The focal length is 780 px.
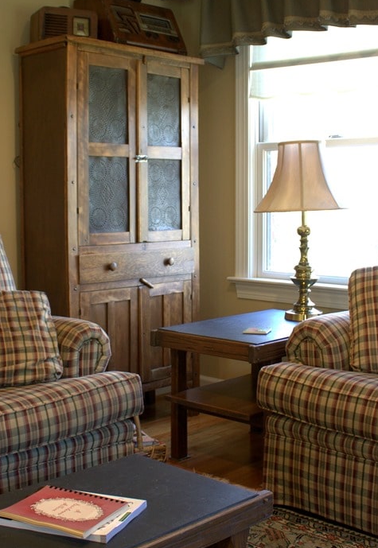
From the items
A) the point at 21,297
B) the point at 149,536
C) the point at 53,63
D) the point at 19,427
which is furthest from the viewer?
the point at 53,63

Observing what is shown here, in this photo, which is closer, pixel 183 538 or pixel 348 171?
pixel 183 538

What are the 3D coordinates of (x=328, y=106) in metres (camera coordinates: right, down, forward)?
(0.72, -0.86, 3.99)

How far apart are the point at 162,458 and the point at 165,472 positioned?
1.23 metres

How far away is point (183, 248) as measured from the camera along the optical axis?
4070 millimetres

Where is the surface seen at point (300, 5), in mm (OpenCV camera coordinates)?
(547, -1319, 3797)

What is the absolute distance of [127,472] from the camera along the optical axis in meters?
2.03

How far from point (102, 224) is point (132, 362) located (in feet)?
2.33

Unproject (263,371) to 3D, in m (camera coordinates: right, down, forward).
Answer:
(0.27, 0.35, 2.77)

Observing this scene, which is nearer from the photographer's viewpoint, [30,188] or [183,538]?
[183,538]

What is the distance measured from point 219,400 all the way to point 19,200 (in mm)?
1494

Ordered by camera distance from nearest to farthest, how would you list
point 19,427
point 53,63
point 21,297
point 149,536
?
point 149,536 → point 19,427 → point 21,297 → point 53,63

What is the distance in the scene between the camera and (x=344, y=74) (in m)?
3.85

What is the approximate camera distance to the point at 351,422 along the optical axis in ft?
8.17

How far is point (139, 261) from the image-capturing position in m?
3.85

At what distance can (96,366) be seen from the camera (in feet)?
9.69

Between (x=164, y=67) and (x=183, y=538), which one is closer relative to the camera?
(x=183, y=538)

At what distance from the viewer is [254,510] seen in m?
1.85

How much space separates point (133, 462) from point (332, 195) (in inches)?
68.9

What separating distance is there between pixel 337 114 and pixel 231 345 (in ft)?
5.03

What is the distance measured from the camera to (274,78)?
4147 millimetres

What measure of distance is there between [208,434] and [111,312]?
747mm

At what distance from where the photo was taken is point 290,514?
105 inches
